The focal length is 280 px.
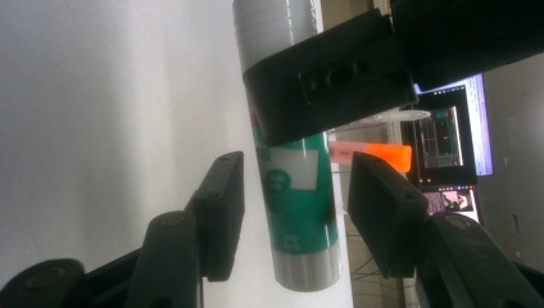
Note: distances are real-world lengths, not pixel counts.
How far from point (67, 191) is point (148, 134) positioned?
44mm

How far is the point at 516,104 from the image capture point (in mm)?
2482

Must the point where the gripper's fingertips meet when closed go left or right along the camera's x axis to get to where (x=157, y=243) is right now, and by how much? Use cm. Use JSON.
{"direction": "left", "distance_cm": 3.3}

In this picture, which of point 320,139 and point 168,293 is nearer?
point 168,293

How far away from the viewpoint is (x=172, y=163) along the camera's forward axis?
0.484 feet

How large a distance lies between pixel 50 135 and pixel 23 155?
11 millimetres

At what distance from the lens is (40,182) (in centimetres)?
9.4

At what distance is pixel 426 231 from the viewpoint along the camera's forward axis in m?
0.07

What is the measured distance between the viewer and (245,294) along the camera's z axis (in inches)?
7.72

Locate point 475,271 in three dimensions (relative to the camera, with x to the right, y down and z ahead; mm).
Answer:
(37, 21, 50)

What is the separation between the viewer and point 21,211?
89 mm

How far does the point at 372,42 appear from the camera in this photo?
0.204 ft

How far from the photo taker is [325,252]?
9.3 centimetres

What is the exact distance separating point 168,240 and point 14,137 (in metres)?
0.07

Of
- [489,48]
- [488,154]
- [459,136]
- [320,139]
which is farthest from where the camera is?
[488,154]

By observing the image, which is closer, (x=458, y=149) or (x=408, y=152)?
(x=408, y=152)

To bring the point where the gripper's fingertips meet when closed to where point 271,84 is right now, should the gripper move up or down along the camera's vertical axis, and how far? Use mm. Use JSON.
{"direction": "up", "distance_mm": 25}

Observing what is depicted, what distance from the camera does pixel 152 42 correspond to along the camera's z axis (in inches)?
5.61

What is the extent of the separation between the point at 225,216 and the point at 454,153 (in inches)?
75.00

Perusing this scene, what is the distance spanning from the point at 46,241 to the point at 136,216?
3.5 centimetres

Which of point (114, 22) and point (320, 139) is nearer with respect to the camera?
point (320, 139)

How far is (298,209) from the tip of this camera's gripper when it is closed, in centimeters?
2.4

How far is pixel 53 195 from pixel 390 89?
4.45 inches

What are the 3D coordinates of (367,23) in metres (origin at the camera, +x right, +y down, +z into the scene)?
(0.021, -0.029, 0.062)

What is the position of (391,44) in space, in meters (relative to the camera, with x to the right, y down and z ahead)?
(0.025, -0.023, 0.058)

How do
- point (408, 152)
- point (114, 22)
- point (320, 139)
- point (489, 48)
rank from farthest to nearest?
1. point (408, 152)
2. point (114, 22)
3. point (320, 139)
4. point (489, 48)

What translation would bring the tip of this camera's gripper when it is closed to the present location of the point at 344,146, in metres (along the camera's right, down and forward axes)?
(0.063, -0.014, 0.165)
